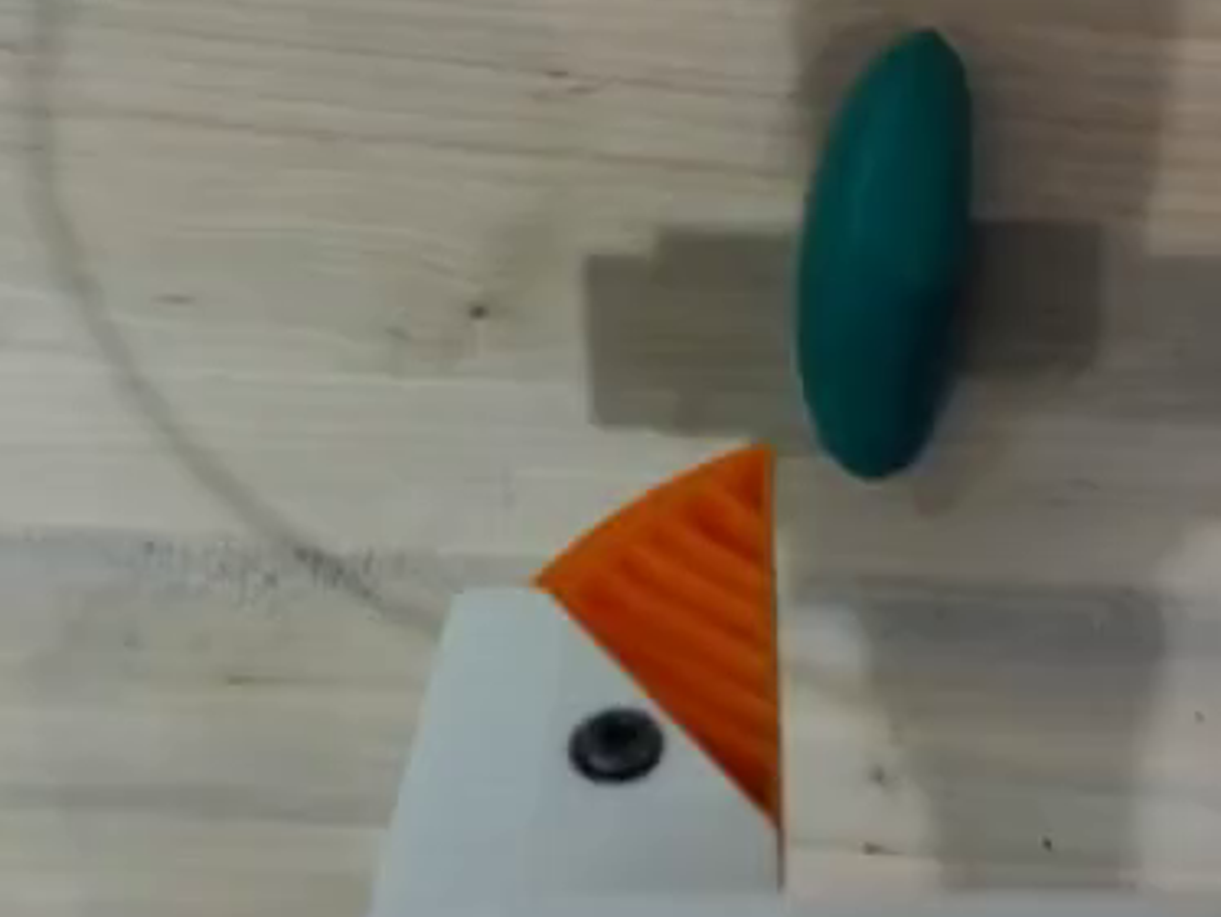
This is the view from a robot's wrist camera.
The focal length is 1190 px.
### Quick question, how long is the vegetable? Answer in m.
0.089 metres end to end.

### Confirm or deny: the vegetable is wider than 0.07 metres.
no

